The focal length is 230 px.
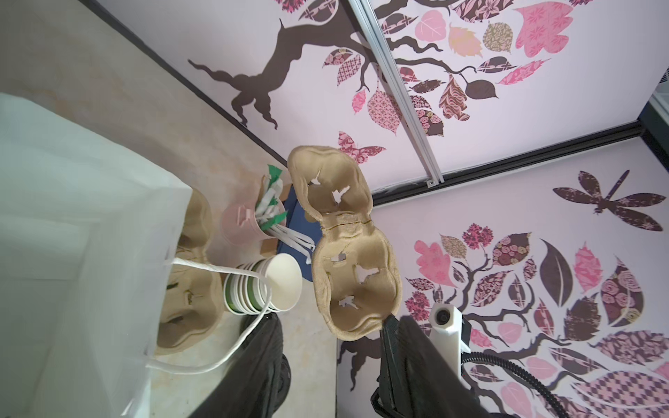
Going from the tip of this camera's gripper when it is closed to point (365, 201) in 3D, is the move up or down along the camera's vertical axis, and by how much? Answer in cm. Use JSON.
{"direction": "up", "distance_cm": 4.9}

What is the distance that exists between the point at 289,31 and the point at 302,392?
823 mm

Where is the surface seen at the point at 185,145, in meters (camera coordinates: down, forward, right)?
(-0.112, 0.505, -0.328)

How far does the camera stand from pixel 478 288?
0.71m

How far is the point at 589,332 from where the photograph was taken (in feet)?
1.81

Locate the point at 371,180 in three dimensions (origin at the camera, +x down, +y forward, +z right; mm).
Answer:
(-79, 961, 141)

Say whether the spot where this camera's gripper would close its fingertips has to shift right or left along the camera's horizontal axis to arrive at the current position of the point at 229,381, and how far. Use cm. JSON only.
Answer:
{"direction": "left", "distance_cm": 2.9}

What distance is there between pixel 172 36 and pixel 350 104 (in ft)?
1.38

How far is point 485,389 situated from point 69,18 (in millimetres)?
1124

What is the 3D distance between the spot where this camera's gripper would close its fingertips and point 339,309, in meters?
0.17

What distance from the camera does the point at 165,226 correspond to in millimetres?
210

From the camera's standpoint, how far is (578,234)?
625 mm

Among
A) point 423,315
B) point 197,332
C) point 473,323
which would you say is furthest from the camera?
point 423,315

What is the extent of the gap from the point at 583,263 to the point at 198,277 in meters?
0.88

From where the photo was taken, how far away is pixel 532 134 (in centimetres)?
69.5

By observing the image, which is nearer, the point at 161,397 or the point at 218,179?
the point at 161,397

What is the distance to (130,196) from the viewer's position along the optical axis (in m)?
0.25

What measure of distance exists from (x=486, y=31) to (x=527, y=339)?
2.292ft

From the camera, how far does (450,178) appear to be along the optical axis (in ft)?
2.86

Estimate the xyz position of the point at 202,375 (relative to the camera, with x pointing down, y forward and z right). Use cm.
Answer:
(30.4, 43.3, -24.9)

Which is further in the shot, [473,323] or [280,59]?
[473,323]

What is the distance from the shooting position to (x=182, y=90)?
52.9cm

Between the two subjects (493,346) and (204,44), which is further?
(493,346)

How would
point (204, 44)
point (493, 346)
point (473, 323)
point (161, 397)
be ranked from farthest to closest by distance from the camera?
point (473, 323)
point (493, 346)
point (204, 44)
point (161, 397)

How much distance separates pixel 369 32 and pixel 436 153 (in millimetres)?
465

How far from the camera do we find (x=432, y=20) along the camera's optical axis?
0.46 m

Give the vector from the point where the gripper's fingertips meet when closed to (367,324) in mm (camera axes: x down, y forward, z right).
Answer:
(66, 139, 31)
